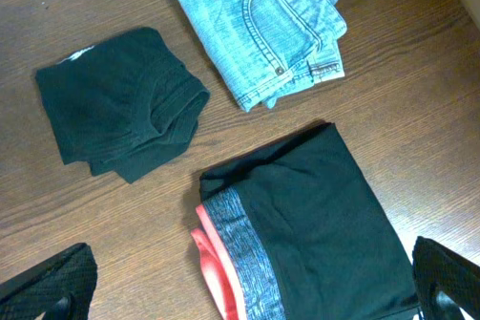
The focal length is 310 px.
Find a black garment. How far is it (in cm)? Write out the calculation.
Location: (124, 96)
Opposite edges: (55, 137), (197, 79)
Size in pixels = √((197 − 55)² + (137 − 79)²) = 153 px
Real size ≈ 16.7 cm
Depth = focal length × real size ÷ size in pixels = 310 × 16.7 ÷ 153 = 33.8 cm
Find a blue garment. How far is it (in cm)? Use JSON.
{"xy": [268, 23], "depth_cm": 35.1}
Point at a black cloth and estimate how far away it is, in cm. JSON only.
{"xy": [315, 213], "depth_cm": 33.6}
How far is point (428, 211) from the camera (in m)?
0.36
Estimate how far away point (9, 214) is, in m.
0.34
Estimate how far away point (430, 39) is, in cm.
40.0
